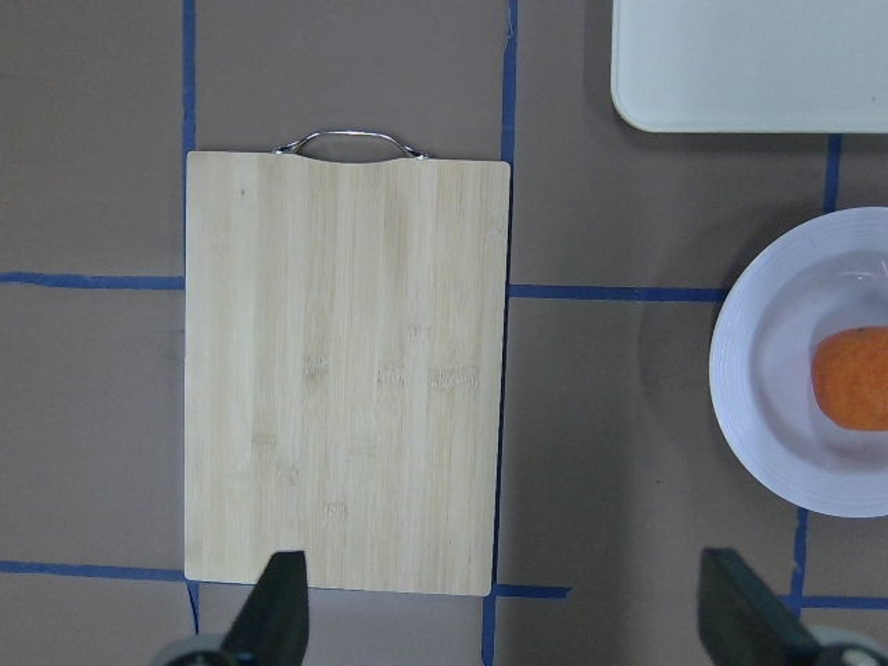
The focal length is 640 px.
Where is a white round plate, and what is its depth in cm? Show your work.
Position in the image: (815, 285)
Edges: (798, 226), (798, 505)
Size in the image = 505 - 226 = 279 px
Actual size ≈ 20.1 cm
Depth = focal length · actual size / size in the image = 640 · 20.1 / 279 = 46.1 cm
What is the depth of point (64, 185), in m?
0.49
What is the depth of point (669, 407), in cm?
49.5
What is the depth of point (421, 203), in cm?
47.8
